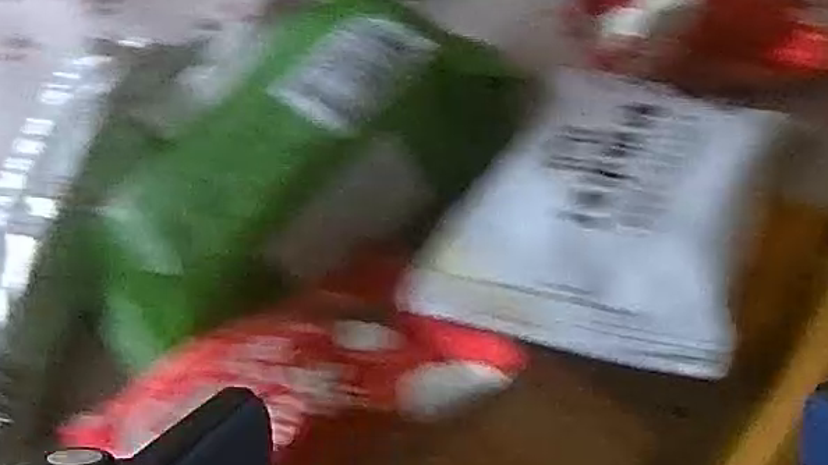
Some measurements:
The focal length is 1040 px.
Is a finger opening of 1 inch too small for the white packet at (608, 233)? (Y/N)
Y
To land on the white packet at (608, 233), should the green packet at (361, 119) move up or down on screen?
down
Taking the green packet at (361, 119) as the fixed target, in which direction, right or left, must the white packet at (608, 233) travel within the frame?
left
